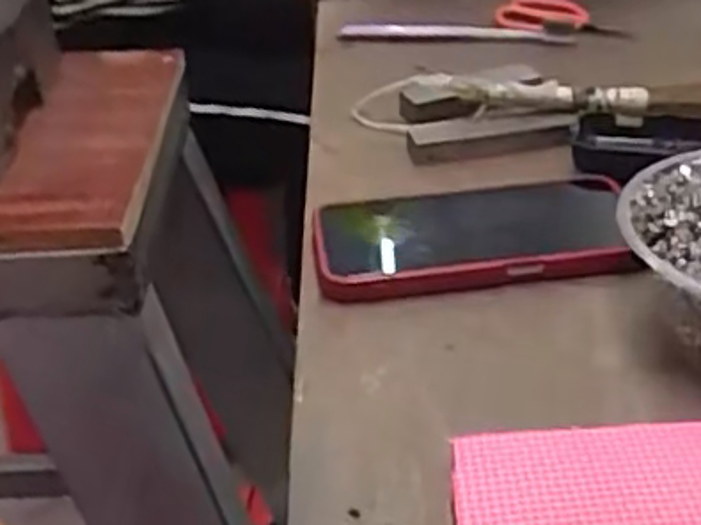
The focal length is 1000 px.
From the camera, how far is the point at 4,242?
0.639 meters

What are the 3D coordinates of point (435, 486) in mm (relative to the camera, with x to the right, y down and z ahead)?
(33, 85, 382)

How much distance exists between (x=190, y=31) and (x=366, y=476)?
2.915ft

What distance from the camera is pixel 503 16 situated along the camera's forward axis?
818 millimetres

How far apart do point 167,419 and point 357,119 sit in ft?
0.799

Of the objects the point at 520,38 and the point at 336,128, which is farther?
the point at 520,38

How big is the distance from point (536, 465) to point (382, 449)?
0.070m

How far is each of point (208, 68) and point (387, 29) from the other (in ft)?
1.354

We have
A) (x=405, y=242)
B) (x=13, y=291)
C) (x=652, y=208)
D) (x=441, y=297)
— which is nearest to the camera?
(x=652, y=208)

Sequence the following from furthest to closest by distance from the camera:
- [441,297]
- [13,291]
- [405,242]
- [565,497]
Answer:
[13,291] > [405,242] > [441,297] > [565,497]

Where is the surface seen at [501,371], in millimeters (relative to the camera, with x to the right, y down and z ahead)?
(67, 48, 440)

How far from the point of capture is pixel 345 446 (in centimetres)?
41.4

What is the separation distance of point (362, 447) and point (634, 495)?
11.4 cm

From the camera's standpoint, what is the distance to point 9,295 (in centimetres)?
65.6

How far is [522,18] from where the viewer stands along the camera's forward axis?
807mm

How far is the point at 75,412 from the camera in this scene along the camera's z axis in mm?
697

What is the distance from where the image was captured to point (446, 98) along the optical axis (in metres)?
0.627

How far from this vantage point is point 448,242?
0.551 m

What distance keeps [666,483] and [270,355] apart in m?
0.735

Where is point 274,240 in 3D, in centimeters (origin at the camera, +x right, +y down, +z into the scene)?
(-9.2, -2.7, 121.3)

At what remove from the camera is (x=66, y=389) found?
69.1 centimetres

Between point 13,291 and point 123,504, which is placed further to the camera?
point 123,504
